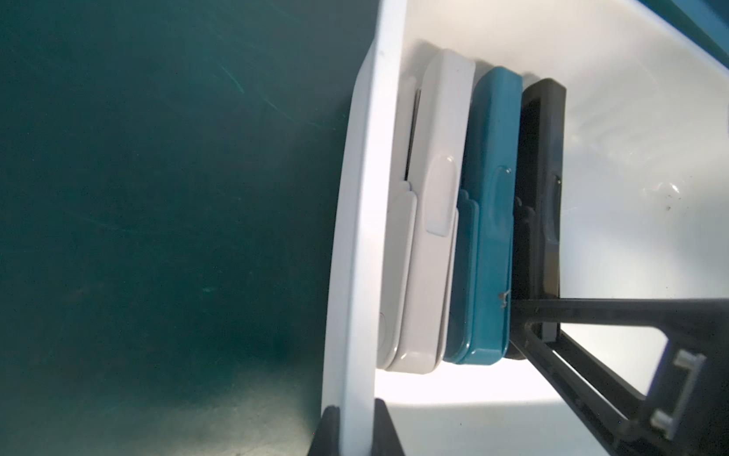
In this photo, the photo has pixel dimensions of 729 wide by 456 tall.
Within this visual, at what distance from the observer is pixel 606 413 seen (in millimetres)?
107

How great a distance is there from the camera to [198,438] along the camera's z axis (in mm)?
122

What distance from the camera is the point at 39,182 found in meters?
0.107

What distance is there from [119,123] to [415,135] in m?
0.125

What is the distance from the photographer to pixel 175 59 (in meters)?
0.128

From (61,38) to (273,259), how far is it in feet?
0.386

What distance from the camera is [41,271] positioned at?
105 millimetres

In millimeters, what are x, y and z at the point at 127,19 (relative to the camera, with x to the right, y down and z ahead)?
(-101, -83, 122)

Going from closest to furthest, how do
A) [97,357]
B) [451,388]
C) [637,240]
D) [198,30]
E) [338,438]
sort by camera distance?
[338,438], [97,357], [198,30], [451,388], [637,240]

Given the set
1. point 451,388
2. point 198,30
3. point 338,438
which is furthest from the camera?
point 451,388

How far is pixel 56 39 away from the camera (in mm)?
112

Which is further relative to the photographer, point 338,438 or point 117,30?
point 117,30

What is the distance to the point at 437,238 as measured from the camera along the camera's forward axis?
4.83 inches

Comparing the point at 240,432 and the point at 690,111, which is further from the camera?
the point at 690,111

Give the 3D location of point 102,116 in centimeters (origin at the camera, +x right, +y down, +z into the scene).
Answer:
(-10.7, -4.3, 11.6)

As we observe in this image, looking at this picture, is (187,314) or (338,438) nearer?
(338,438)

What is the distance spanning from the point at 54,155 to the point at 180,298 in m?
0.070

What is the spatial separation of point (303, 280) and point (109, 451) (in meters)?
0.095

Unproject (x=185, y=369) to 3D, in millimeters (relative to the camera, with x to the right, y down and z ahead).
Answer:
(-76, 56, 121)

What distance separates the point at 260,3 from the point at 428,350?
0.171 metres

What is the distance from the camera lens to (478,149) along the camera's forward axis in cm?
14.0

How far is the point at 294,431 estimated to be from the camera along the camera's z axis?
0.449 feet

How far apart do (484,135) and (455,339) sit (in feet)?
0.288
